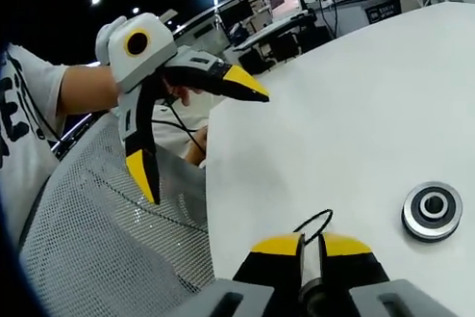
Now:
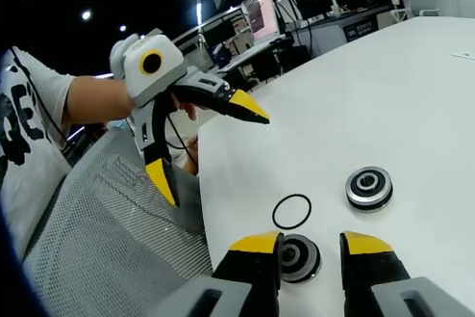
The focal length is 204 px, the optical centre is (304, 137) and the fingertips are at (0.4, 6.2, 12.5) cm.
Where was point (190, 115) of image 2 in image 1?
[184, 100]
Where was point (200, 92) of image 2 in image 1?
[192, 72]
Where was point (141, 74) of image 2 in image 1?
[126, 56]
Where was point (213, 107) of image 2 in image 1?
[208, 88]
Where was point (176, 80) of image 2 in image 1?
[166, 61]
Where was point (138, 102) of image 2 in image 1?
[124, 87]
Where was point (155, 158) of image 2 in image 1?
[135, 149]
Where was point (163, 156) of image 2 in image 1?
[145, 147]
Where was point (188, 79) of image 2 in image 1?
[179, 59]
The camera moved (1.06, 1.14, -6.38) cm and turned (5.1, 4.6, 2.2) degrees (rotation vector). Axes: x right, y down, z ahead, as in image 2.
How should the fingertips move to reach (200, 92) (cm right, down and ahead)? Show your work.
In image 1: (192, 72)
Lens distortion: significant, but it mostly cancels in the depth
Without the rotation = (192, 72) rotated by (-5.1, -4.6, -2.2) degrees = (170, 94)
Disparity in x = 170 − 200 = -30 px
Pixels from centre = 170 − 304 = -134 px
Depth = (focal length × move right − pixels from centre × move ahead) / disparity = (204 × 1.06 − (-134) × (-6.38)) / (-30) = (216.24 − 854.92) / (-30) = -638.68 / (-30) = 21.3 cm
Right of the camera ≈ -12.2 cm
Down from the camera ≈ -5.2 cm
Offset = (right, down, depth) − fingertips = (-12.2, -5.2, 21.3) − (0.4, 6.2, 12.5) = (-12.6, -11.4, 8.8) cm
Would the fingertips close on that exact spot? no
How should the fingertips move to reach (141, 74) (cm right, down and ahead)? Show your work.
In image 1: (126, 56)
Lens distortion: too large to triangulate
Estimated depth ≈ 15.6 cm
Right of the camera ≈ -17.1 cm
Down from the camera ≈ -6.6 cm
Offset = (right, down, depth) − fingertips = (-17.1, -6.6, 15.6) − (0.4, 6.2, 12.5) = (-17.5, -12.8, 3.1) cm
Would the fingertips close on that exact spot? no
